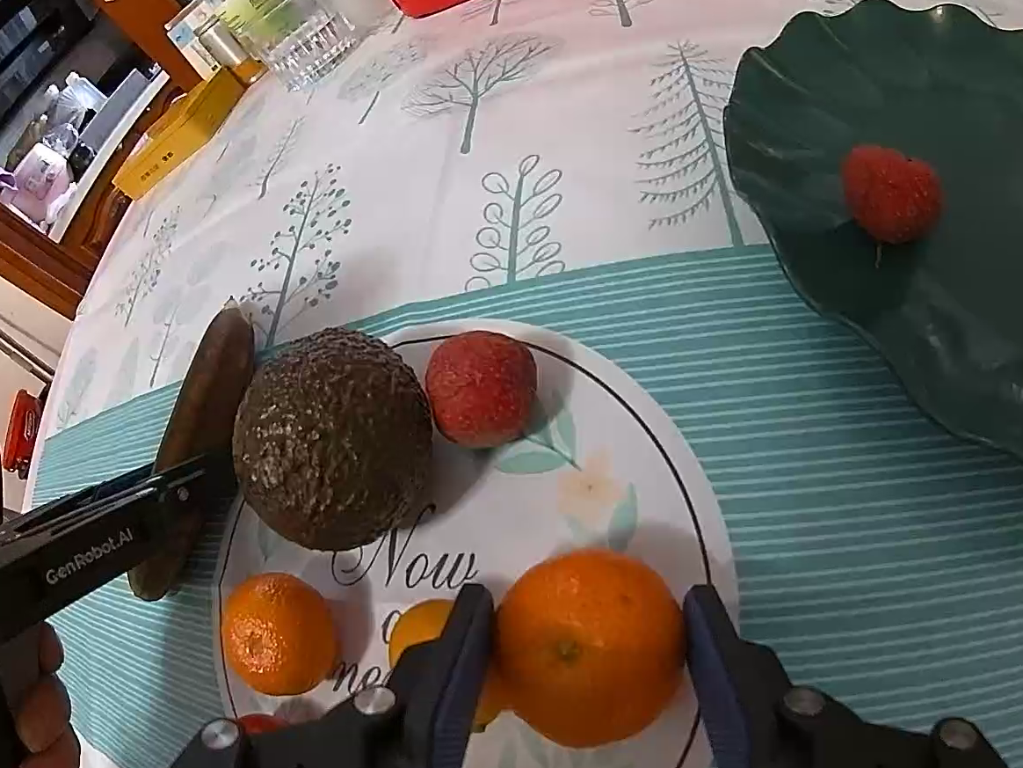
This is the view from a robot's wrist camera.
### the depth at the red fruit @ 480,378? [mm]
About 140 mm

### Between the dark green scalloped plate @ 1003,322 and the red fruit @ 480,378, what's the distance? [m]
About 0.154 m

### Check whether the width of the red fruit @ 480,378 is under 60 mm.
Yes

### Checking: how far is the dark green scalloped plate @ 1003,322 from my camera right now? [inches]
About 4.8 in

